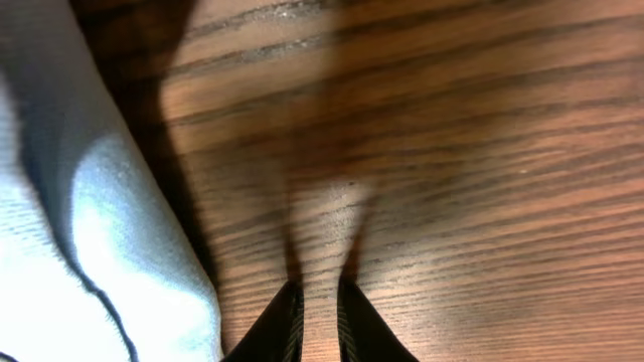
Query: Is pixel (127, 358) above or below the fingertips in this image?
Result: below
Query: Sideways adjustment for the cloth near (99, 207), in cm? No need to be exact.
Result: left: 5 centimeters
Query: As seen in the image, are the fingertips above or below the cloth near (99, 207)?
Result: below
